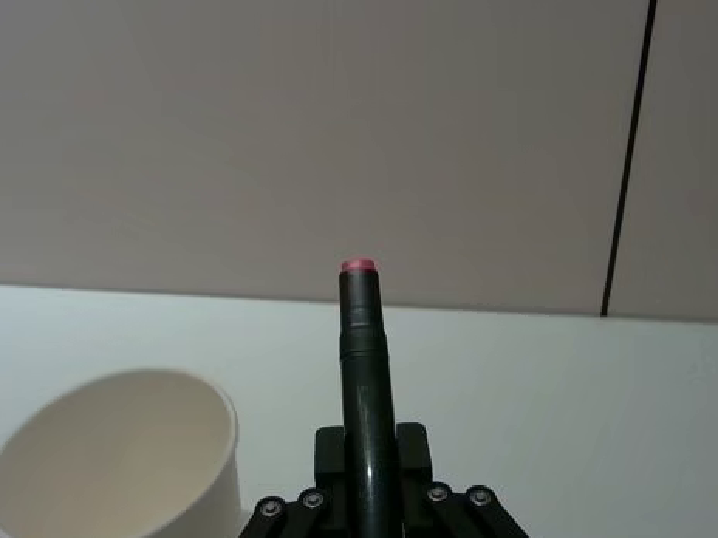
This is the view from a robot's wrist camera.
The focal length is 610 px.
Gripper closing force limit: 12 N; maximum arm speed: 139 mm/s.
**How far is it from the surface at (270, 384) over to the cup at (119, 486)? (Unit: centimeters)**
15.5 cm

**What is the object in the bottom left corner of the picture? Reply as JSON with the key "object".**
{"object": "white cup"}

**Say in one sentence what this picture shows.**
A black gripper holds a dark, pen-like object with a pinkish-red tip above a white surface, with a pale, open cup to the left.

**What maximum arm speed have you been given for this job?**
The maximum arm speed is 139 mm/s.

**What's the camera-distance offset of the surface at (50, 20) beyond the surface at (166, 529)? (Unit: centimeters)**
21.0 cm

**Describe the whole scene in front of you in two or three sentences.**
Your black gripper is holding a dark, slim, pen-like object upright in the view, with a pinkish-red end. An empty-looking off-white cup is at the lower left, by a plain white surface. Behind them is a greyish-beige surface crossed by a thin dark line on the right.

